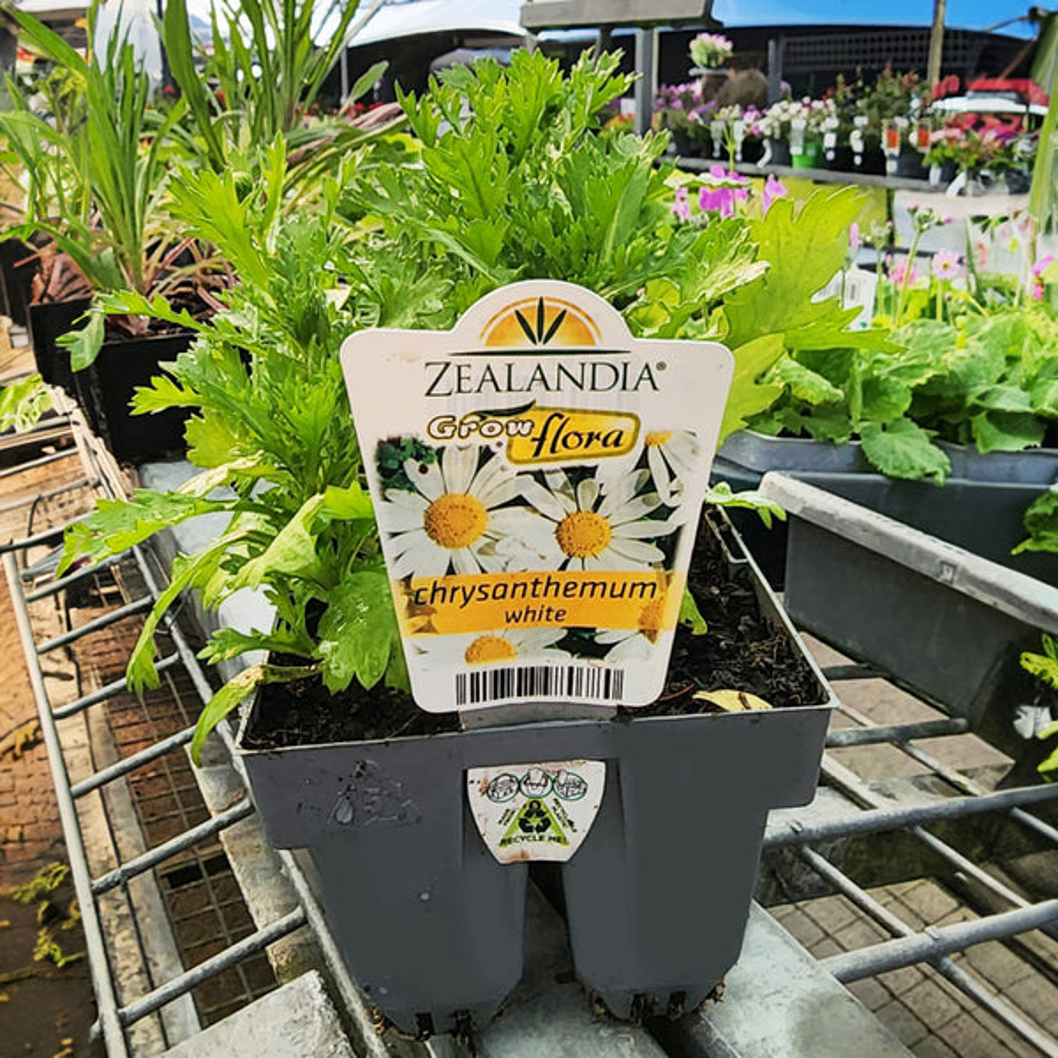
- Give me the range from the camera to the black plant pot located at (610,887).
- 36.9 cm
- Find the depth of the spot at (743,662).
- 37.5 cm
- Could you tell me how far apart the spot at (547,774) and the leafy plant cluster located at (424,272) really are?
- 12.7 cm
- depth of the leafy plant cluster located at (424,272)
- 38.1 cm
